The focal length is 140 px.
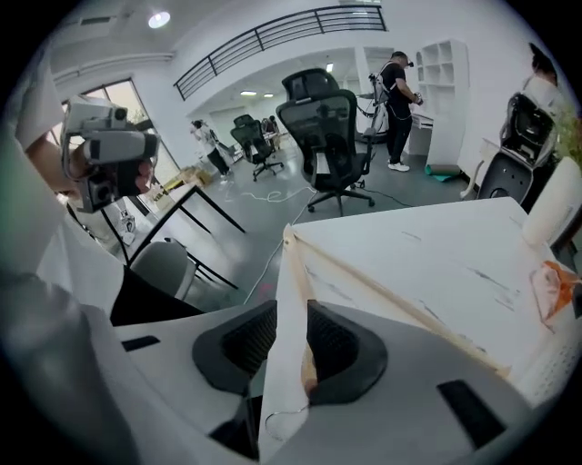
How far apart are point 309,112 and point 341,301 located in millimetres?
930

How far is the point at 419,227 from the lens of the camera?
0.20 meters

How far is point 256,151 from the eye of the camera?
2061 mm

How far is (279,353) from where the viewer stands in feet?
0.46

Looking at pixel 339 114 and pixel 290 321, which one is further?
pixel 339 114

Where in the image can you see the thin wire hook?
(284, 413)

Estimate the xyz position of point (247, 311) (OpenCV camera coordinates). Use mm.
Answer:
(-30, 52, 83)

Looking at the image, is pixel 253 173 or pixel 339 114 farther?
pixel 253 173

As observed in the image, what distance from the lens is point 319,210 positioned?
4.713ft

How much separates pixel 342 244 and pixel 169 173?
5.46 metres

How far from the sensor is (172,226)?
93.46 inches

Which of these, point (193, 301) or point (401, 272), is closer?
point (401, 272)

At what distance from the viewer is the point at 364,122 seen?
7.077 ft

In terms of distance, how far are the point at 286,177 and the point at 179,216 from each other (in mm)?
2566

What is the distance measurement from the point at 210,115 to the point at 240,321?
6.43m

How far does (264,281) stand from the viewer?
1.04 meters

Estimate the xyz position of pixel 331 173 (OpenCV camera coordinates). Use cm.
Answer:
(28.3, -44.5, 93.1)

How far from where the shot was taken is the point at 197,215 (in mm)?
2277
